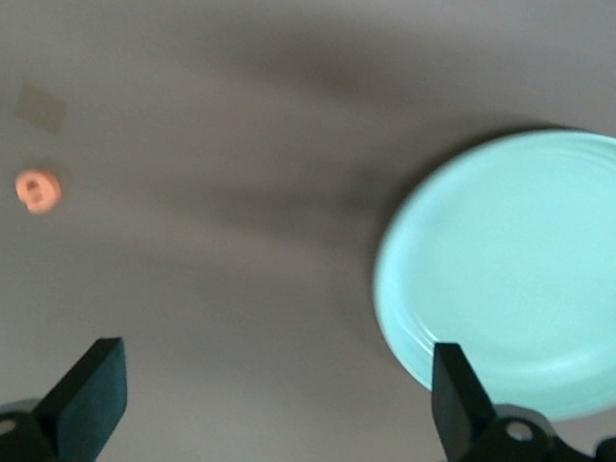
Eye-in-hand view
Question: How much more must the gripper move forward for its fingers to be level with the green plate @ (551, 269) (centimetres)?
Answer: 15.8

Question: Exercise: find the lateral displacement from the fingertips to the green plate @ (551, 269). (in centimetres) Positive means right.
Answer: +15.8

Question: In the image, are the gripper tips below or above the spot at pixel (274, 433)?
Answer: above

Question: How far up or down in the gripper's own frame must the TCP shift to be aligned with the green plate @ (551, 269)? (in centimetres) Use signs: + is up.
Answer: -2.6

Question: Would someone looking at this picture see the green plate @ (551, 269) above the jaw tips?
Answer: yes

